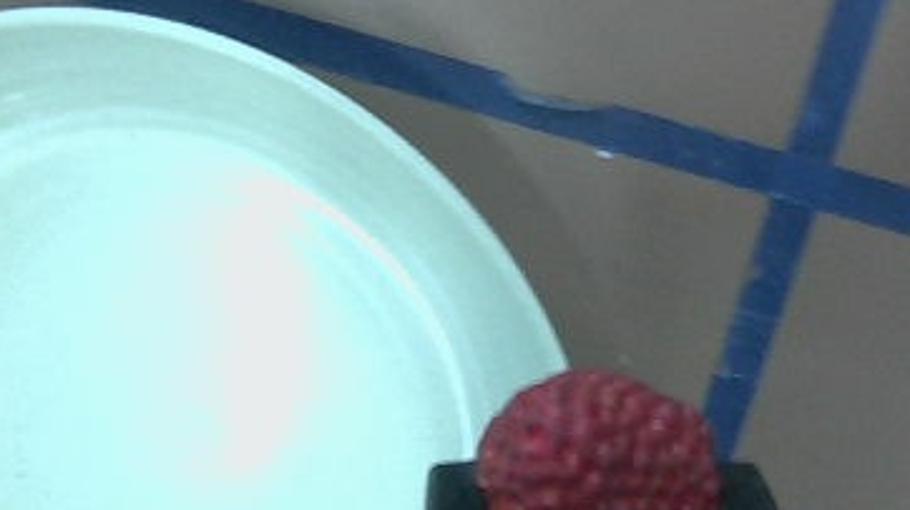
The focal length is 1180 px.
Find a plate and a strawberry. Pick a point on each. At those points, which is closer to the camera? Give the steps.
Plate: at (99, 330), depth ≈ 26.2 cm
Strawberry: at (597, 466), depth ≈ 13.9 cm
Comparison: 13.9 < 26.2
Answer: strawberry
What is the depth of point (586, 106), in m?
0.242
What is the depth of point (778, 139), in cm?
23.9
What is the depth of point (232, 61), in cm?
22.2
